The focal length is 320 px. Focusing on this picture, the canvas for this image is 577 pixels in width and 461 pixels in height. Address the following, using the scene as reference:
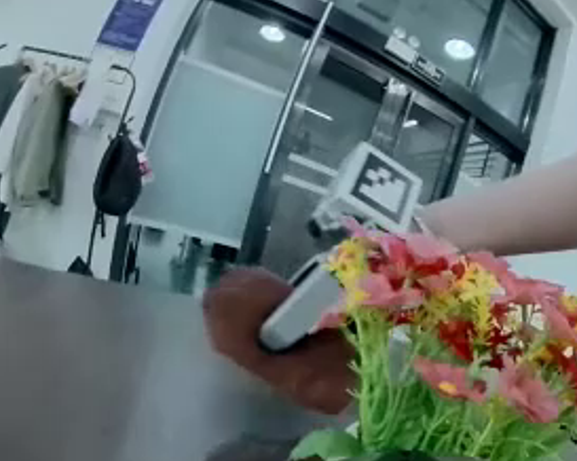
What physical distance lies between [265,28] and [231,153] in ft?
3.346

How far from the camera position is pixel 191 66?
2.418 meters

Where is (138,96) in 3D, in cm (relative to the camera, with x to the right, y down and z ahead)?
(-98.2, -85.7, 210.3)

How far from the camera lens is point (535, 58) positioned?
308.3cm

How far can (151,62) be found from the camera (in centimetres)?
206.8

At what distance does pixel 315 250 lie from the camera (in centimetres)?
270.9

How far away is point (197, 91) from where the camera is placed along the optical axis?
96.18 inches

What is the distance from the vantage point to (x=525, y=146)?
9.786ft

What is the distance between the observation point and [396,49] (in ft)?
8.398

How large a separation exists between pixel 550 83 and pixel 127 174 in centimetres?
422.0

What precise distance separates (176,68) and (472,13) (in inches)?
115.12

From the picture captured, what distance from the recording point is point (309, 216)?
2671 mm

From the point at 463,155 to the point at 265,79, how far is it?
1.933 m

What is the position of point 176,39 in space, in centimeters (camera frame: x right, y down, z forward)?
(-83.3, -131.8, 223.2)

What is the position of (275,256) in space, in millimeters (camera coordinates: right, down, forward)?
(-105, 208, 2649)

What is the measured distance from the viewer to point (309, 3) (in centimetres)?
242.6

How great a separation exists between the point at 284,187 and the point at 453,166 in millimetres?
1628

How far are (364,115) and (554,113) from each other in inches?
88.86
